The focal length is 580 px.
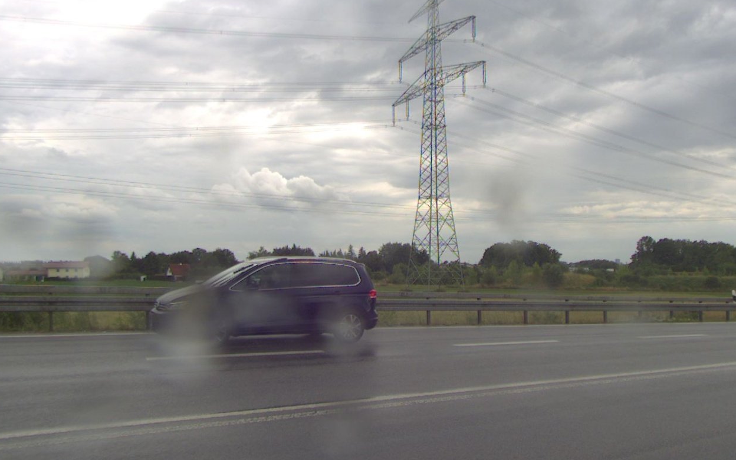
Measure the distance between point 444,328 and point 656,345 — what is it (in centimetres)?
445

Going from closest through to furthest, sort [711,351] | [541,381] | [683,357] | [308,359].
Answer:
[541,381]
[308,359]
[683,357]
[711,351]

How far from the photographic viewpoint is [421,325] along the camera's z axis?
573 inches

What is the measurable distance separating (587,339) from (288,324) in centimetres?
650

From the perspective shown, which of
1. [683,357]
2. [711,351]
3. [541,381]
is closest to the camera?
[541,381]

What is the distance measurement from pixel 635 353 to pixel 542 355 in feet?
6.72

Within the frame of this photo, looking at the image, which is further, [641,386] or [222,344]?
[222,344]

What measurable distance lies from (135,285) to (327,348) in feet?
18.2

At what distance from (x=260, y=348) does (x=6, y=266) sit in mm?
36860

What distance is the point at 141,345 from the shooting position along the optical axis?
31.4 feet

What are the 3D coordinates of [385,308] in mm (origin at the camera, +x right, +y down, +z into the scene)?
(367, 1560, 11816)

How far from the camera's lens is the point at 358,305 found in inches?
458

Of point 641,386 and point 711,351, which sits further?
point 711,351

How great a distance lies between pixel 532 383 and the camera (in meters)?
7.36

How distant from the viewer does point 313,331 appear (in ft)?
40.6

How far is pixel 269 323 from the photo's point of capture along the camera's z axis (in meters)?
10.7

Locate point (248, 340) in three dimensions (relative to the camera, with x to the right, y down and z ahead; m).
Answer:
(-2.19, 1.95, 10.51)

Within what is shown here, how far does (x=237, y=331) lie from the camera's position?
11767mm

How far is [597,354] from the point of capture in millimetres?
10313

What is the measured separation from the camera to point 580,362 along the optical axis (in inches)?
366

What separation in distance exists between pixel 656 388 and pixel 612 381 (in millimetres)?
564

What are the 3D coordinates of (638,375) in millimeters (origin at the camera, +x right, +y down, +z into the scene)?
(3841, 1994, 8210)
